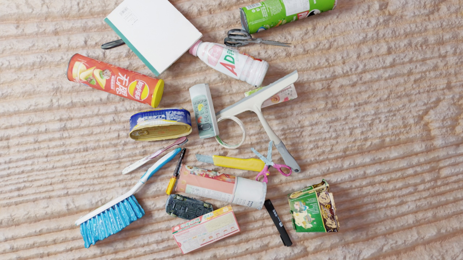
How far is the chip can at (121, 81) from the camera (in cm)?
79.5
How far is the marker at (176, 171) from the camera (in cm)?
83.4
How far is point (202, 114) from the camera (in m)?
0.814
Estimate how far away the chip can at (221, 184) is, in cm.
81.7
